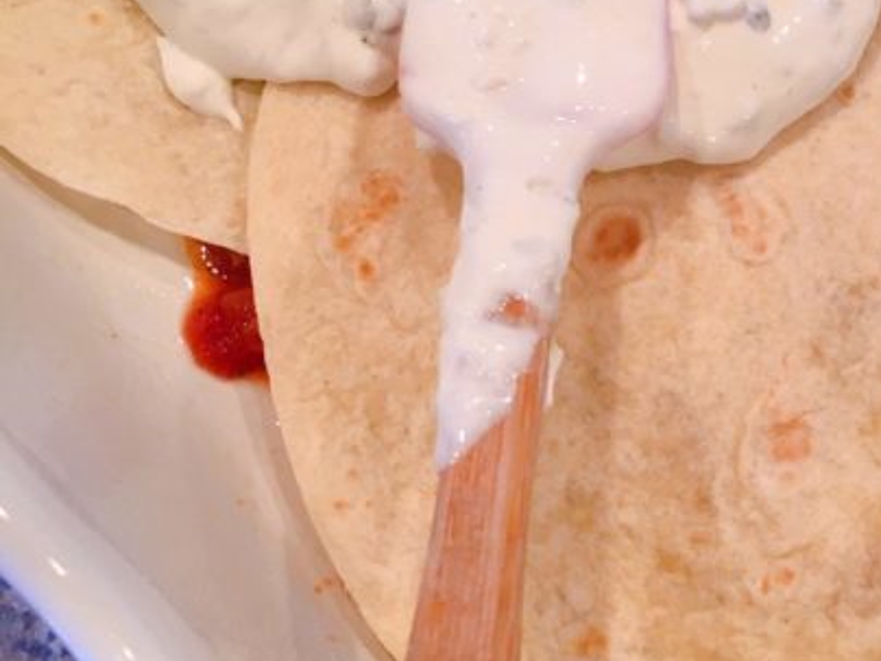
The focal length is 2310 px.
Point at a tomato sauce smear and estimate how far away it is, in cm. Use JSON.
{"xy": [223, 313], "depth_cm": 50.3}
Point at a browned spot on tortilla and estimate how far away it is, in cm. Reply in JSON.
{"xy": [365, 208], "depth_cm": 47.7}
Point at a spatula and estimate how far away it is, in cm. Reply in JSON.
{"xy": [526, 155], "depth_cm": 44.3}
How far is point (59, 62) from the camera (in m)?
0.495
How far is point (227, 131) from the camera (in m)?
0.494
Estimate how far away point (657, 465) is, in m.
0.461
